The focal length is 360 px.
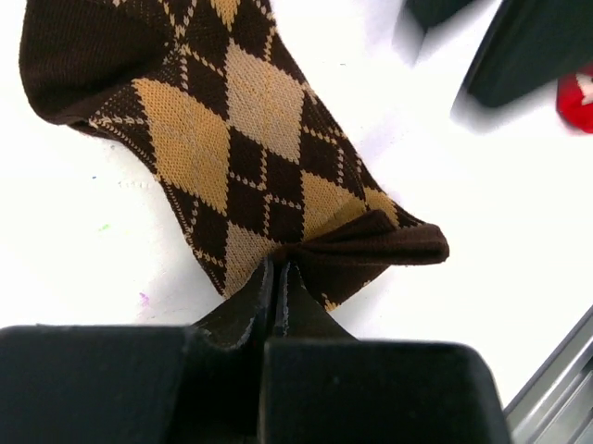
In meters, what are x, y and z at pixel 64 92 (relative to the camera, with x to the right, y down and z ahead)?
(-0.076, -0.043, 0.118)

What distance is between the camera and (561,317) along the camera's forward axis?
0.229 metres

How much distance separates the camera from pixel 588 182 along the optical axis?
232mm

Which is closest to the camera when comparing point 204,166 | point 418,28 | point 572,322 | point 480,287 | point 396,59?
point 418,28

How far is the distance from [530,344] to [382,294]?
11.5 centimetres

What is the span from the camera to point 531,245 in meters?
0.217

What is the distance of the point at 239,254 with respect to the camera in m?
0.141

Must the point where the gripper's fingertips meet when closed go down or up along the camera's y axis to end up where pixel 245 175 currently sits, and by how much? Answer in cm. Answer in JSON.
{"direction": "up", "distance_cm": 3.7}

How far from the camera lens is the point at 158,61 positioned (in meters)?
0.127

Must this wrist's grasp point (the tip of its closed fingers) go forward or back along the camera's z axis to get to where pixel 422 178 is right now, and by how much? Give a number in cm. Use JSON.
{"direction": "forward", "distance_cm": 3.8}

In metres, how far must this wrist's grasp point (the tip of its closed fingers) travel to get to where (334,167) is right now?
0.047

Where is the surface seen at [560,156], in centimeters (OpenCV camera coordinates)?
(16.4, -4.2, 22.2)

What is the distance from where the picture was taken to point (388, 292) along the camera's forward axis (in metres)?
0.183

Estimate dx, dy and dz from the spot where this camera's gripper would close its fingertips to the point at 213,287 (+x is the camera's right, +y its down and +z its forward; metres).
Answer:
(-0.028, 0.009, 0.003)

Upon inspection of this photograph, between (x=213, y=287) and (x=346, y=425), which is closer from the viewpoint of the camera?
(x=346, y=425)

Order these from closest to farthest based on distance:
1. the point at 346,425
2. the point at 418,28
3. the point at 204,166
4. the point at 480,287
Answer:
the point at 346,425 → the point at 418,28 → the point at 204,166 → the point at 480,287

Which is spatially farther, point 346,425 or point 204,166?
point 204,166

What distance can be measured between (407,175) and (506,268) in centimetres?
8.8

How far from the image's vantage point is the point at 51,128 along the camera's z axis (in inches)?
5.10

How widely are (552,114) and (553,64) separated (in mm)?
181

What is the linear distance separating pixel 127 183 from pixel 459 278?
172 millimetres

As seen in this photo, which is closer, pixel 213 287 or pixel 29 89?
pixel 29 89

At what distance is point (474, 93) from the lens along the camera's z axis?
80 millimetres

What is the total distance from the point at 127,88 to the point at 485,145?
0.595ft

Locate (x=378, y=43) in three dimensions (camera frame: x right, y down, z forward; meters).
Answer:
(0.040, -0.088, 0.174)

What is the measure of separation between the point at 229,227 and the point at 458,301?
0.136 m

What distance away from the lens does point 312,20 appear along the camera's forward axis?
162 mm
